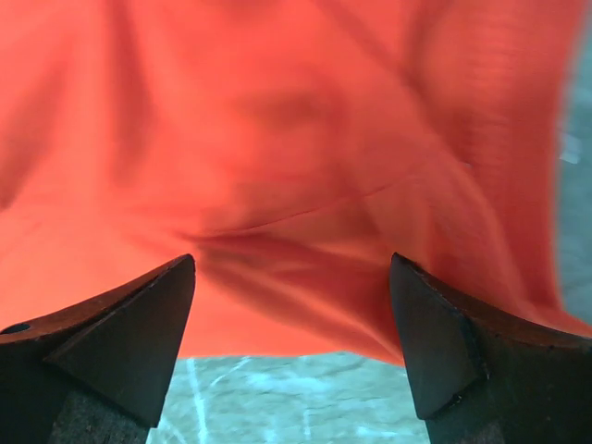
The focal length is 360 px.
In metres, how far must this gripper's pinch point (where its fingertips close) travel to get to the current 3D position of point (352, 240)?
0.03

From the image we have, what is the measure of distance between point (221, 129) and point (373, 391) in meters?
0.15

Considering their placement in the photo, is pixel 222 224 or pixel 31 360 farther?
pixel 222 224

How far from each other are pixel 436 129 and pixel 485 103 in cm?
1.6

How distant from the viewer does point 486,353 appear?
0.07 meters

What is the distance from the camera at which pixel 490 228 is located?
0.13 metres

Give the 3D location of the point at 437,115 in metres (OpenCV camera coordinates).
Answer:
(0.044, -0.035, 0.120)

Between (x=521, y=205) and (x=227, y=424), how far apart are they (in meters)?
0.23

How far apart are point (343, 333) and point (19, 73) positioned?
0.18m

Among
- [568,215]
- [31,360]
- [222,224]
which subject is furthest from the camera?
[222,224]

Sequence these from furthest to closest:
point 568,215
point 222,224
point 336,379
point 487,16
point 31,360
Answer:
1. point 336,379
2. point 222,224
3. point 568,215
4. point 487,16
5. point 31,360

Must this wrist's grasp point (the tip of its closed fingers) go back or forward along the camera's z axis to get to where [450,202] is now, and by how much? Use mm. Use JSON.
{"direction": "back", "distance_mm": 21}

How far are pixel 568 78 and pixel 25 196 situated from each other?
230mm

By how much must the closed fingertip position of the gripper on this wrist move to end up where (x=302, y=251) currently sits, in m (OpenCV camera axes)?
(0.005, -0.005, 0.009)

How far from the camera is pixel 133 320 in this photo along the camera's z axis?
0.317ft

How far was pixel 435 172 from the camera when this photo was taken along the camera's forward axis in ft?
0.41

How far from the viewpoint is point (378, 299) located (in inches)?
6.11

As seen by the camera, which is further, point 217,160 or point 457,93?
point 217,160

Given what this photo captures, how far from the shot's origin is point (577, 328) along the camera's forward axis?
0.14m

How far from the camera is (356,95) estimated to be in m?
0.12

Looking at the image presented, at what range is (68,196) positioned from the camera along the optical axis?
0.565 ft

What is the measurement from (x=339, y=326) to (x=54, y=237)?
5.99 inches

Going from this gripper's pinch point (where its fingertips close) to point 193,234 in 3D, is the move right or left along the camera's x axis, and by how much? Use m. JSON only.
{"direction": "left", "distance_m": 0.045}

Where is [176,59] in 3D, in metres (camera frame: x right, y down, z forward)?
(-0.047, -0.059, 0.133)

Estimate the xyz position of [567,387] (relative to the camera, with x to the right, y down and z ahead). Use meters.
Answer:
(0.038, 0.024, 0.051)

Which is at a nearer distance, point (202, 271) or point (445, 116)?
point (445, 116)

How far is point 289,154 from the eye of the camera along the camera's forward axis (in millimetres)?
139
